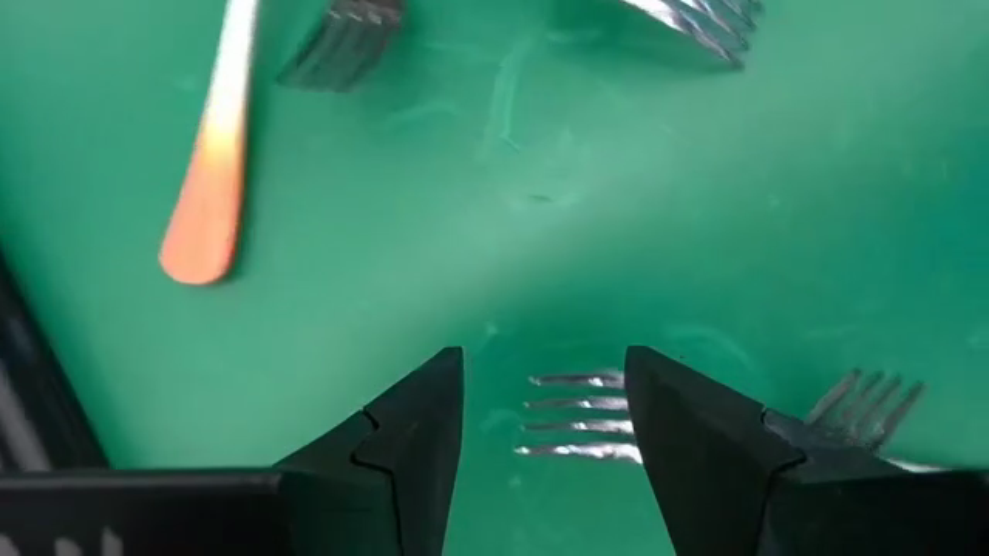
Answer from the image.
Input: Should the camera pan left to bring the orange-handled fork near (201,237) to the centre of the shot?
Output: yes
Input: An arm moving in from the image's left side grabs the first object it reaches horizontally. Which is it, the silver fork near (859,411) or the orange-handled fork near (201,237)?
Output: the orange-handled fork
